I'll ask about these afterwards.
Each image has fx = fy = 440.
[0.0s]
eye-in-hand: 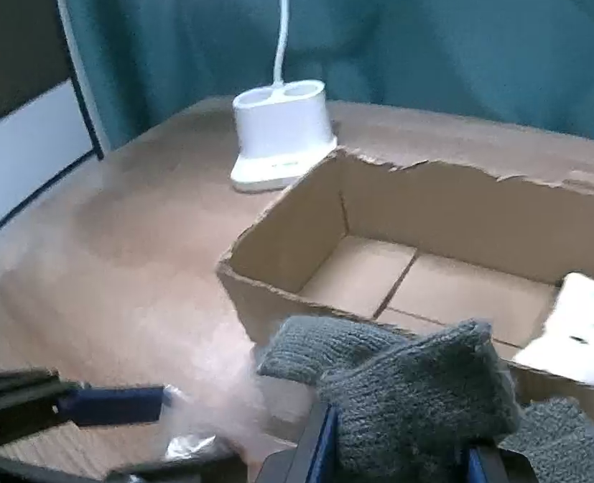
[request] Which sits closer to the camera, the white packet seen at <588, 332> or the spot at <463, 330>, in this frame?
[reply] spot at <463, 330>
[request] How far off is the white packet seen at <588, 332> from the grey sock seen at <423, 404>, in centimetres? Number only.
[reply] 12.7
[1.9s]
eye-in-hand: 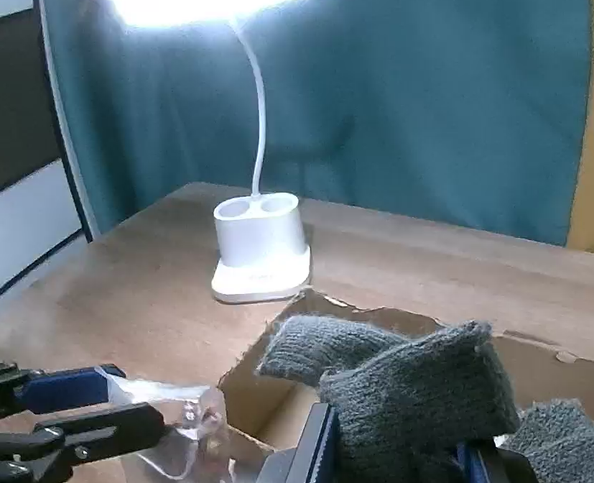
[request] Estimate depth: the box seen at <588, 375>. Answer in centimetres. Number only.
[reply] 21.0
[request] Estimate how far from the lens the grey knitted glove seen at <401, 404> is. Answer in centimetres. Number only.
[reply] 10.1
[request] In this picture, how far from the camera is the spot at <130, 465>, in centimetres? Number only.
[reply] 18.0
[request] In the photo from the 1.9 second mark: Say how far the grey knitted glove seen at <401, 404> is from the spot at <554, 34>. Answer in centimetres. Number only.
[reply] 40.4
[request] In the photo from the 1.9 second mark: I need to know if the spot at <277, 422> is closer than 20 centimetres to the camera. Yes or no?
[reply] no
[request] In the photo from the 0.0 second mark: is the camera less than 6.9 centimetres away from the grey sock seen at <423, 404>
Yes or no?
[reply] no
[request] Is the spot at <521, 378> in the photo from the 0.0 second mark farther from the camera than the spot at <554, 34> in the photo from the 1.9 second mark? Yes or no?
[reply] no
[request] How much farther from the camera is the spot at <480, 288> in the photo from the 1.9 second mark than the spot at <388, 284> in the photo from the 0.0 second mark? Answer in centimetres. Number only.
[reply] 13.9
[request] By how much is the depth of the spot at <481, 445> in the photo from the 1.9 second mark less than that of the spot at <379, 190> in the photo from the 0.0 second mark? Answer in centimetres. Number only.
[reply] 19.4
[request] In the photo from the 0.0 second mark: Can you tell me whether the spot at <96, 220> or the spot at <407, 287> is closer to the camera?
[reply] spot at <407, 287>
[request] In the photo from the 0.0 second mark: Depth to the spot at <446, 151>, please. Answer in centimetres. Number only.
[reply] 42.2
